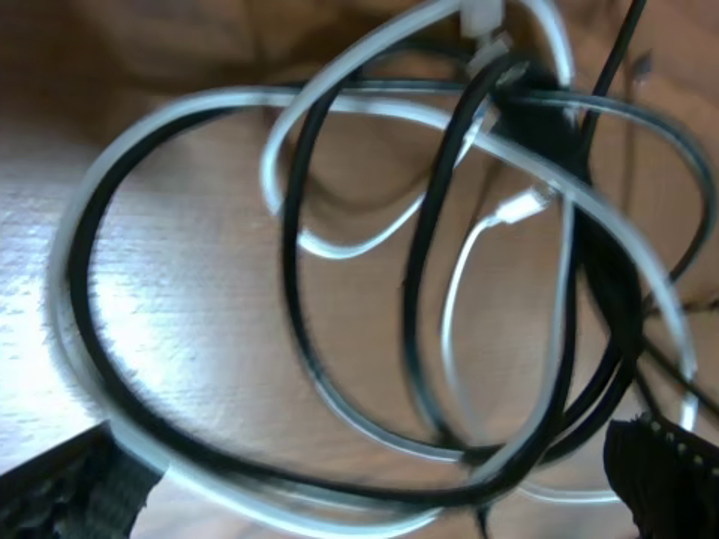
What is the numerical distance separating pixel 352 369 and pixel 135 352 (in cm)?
8.2

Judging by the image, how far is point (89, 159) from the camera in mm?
129

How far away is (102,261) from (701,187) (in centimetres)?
28.4

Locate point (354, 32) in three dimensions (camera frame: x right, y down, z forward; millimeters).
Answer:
(-1, -69, 141)

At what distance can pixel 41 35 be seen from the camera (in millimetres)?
114

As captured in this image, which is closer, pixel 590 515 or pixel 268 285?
pixel 268 285

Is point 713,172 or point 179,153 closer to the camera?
point 179,153

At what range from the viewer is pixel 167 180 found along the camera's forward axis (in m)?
0.139

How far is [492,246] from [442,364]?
6.1 centimetres

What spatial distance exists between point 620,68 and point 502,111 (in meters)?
0.084

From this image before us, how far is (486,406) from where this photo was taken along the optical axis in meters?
0.257

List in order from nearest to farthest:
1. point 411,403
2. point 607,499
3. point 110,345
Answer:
point 110,345 < point 411,403 < point 607,499

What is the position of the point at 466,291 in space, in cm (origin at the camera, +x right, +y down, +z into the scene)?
(4.7, 0.9, 21.0)

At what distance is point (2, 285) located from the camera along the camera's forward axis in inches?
5.27

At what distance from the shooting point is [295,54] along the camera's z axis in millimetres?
137

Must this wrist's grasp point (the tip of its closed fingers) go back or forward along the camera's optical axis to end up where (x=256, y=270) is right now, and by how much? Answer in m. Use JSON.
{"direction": "forward", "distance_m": 0.068}

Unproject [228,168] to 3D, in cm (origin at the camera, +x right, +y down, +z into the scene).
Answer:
(-3.8, -2.9, 14.4)

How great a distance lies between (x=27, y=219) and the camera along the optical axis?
129mm

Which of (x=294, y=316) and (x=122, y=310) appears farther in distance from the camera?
(x=294, y=316)

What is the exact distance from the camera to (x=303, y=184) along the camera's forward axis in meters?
0.153

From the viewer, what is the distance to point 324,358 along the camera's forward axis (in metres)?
0.193

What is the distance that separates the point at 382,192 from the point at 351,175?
14 mm

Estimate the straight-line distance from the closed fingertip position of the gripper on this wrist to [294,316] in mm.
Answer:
83

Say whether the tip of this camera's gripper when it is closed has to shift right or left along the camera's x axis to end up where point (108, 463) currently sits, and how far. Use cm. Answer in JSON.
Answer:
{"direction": "left", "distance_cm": 4.8}

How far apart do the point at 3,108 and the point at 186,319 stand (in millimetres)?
74

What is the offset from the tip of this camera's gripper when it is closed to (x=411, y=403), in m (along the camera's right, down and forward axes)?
(0.019, 0.029, 0.133)

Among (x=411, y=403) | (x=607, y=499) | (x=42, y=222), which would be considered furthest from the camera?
(x=607, y=499)
